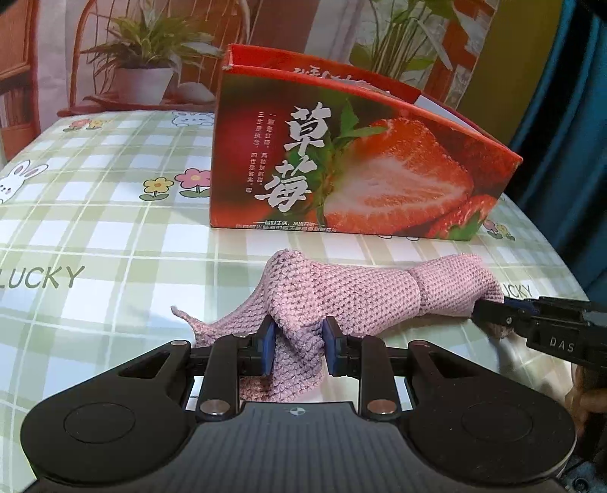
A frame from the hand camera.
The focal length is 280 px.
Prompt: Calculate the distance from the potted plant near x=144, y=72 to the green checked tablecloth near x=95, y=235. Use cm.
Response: The distance is about 48.3 cm.

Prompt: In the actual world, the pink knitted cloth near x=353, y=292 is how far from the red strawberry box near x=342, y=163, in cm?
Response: 9.9 cm or so.

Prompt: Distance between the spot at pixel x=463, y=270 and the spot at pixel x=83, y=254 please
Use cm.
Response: That's roughly 30.1 cm.

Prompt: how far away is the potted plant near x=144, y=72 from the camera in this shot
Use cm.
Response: That's 44.4 cm.

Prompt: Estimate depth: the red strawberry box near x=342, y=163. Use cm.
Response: 20.0 cm, roughly.

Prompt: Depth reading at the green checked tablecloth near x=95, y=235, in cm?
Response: About 18.4 cm.

